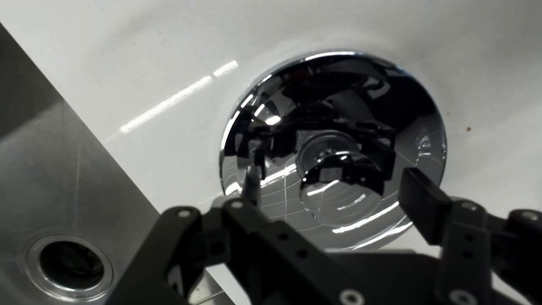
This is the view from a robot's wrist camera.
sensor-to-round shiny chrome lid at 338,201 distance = 19.3 cm
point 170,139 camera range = 18.2 cm
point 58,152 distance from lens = 36.2 cm
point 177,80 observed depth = 17.0 cm
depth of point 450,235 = 9.4 cm
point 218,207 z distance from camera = 12.3 cm
